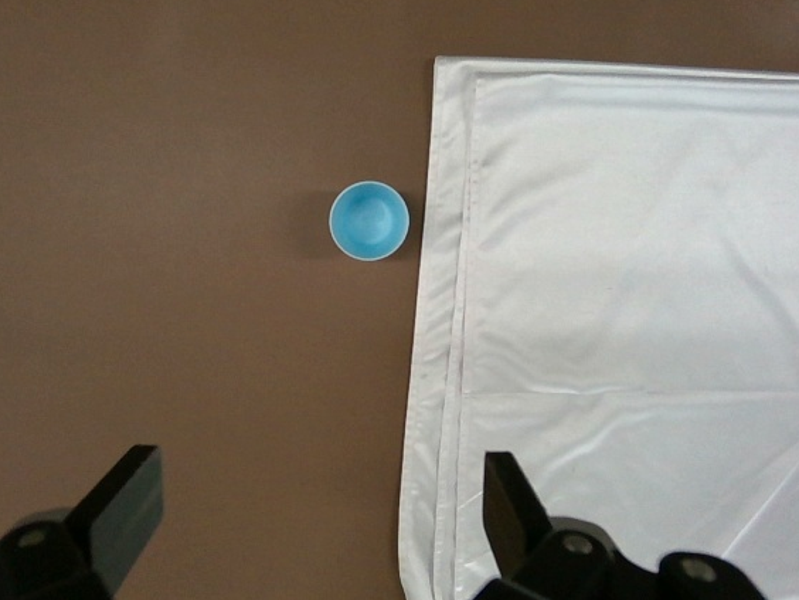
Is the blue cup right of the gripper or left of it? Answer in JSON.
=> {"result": "right"}
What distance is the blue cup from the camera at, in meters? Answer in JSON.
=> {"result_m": 0.591}
